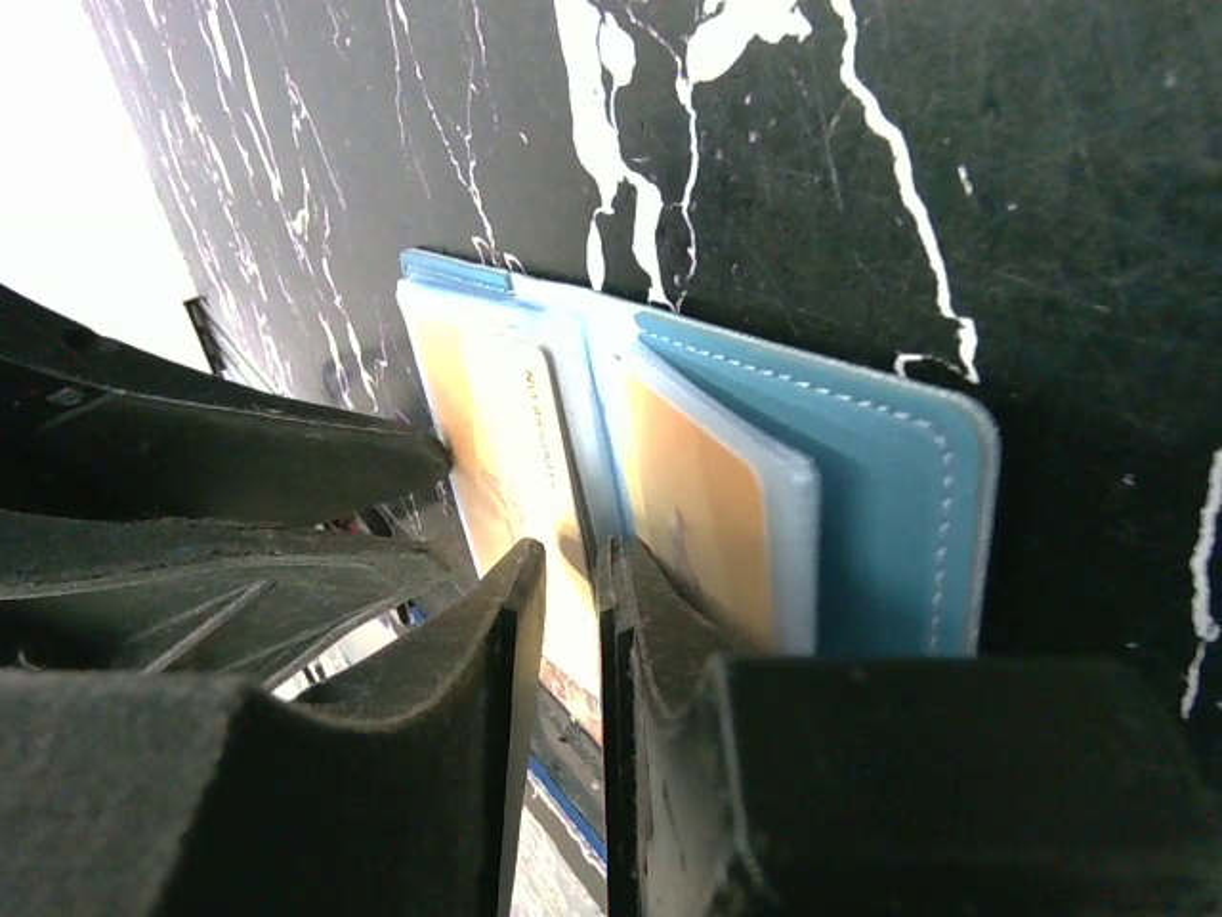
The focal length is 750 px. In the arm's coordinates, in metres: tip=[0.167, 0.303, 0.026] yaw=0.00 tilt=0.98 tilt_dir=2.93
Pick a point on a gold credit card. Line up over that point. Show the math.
Gold credit card: at (489, 383)
Where the gripper would land: (578, 546)
Error right in the picture: about -0.030 m
Error up in the picture: about 0.022 m
Picture right, in the arm's axes = (cos(yaw), sin(yaw)) = (cos(0.00), sin(0.00)) = (1.000, 0.000)
Picture up, in the arm's axes = (-sin(yaw), cos(yaw)) = (0.000, 1.000)
Move = error right * picture right + error up * picture up = -0.030 * (1.000, 0.000) + 0.022 * (0.000, 1.000) = (-0.030, 0.022) m
Goal = tip + move = (0.167, 0.303) + (-0.030, 0.022) = (0.137, 0.325) m
Distance to move = sqrt((-0.030)^2 + 0.022^2) = 0.037 m
Lined up before moving (within 0.02 m)? 0.037 >= 0.02, so no
